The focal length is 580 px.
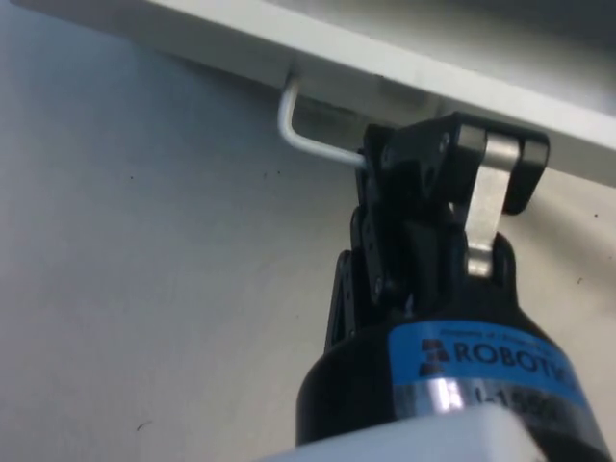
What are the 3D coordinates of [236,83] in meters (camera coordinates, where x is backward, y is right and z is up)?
(-0.517, -0.065, 0.139)

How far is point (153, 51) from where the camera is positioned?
20.01 inches

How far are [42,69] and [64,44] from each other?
0.094ft

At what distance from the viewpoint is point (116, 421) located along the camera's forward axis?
1.720ft

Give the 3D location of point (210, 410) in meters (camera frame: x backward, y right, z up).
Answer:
(-0.531, -0.090, -0.153)

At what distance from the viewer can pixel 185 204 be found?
520 millimetres

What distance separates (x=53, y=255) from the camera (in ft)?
1.68

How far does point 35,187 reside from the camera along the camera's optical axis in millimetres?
508

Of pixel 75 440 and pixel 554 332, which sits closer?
pixel 75 440

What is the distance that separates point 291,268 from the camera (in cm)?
53.1

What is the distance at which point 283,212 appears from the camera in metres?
0.53

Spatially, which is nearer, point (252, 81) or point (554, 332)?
point (252, 81)

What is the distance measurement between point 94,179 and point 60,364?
16.5cm

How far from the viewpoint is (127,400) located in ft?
1.72

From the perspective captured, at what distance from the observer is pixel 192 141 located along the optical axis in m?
0.52

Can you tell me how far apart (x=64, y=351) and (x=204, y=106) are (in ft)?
0.81

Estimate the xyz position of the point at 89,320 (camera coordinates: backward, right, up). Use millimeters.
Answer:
(-518, -194, -69)

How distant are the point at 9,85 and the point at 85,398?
279 millimetres

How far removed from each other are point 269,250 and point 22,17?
0.945 feet

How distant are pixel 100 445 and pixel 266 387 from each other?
0.15m

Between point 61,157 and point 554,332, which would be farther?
point 554,332
